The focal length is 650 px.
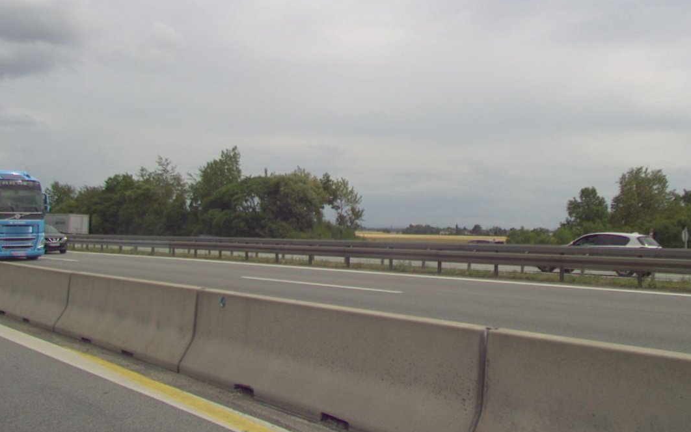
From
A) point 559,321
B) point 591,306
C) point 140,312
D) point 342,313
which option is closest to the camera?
point 140,312

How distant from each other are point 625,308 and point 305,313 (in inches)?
232

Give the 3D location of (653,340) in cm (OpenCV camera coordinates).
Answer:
(401, 158, 851)

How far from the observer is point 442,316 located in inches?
426

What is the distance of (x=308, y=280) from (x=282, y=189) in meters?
51.6

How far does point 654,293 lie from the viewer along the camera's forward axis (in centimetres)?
1453

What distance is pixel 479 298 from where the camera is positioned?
13652mm

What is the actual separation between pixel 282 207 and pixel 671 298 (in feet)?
186

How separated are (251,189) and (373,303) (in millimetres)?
59712

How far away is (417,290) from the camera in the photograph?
15.4 m

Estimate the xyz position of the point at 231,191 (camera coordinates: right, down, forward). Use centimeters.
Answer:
(-1302, -269, 7405)

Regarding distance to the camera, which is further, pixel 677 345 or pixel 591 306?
pixel 591 306

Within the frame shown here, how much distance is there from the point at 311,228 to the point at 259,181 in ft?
28.6

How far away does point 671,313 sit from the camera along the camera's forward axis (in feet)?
36.9

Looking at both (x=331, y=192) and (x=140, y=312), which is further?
(x=331, y=192)

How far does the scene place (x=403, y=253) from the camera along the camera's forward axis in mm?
20602

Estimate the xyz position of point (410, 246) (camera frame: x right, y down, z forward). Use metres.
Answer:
(2.08, 0.93, 20.71)

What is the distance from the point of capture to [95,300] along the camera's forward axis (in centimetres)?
837

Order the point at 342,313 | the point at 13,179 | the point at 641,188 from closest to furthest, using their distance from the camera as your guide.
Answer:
the point at 342,313 → the point at 13,179 → the point at 641,188

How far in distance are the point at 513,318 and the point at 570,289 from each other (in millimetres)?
5507

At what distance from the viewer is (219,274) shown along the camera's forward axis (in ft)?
66.8

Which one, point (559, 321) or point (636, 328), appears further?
point (559, 321)

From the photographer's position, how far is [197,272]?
21.8 metres
